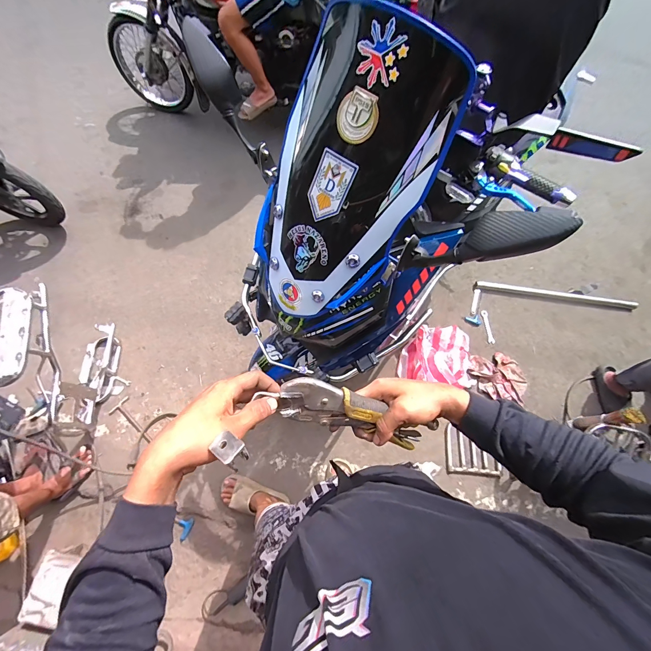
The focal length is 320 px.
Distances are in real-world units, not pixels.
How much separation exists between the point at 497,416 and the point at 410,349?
1226 millimetres

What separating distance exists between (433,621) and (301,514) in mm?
466

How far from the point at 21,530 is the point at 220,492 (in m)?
0.84

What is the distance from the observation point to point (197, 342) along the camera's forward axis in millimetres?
1626

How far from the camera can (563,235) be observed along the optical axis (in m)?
0.42

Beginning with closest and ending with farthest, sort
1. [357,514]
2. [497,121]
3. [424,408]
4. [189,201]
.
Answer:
1. [357,514]
2. [424,408]
3. [497,121]
4. [189,201]

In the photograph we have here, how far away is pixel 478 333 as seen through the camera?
5.549 ft

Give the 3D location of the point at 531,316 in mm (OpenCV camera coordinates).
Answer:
(1124, -48, 1727)

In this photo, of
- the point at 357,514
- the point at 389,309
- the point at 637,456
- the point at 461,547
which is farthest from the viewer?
the point at 637,456

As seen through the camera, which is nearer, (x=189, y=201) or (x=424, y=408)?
(x=424, y=408)

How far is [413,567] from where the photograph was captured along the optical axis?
0.24 meters

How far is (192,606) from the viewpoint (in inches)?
51.62

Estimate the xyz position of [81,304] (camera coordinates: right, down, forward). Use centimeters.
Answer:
(-127.8, -10.9, 166.1)

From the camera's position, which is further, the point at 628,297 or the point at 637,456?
the point at 628,297

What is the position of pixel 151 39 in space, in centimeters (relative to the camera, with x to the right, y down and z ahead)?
(-101.6, -167.0, 185.3)

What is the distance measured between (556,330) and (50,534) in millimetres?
2558

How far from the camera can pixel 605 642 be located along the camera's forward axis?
0.16m

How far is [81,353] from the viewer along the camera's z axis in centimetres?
153.3

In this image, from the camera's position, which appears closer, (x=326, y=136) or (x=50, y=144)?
(x=326, y=136)

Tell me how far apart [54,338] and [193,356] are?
0.67m

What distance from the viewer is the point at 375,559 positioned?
0.27 m

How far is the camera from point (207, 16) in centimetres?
166.8

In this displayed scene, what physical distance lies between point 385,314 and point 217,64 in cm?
63.1
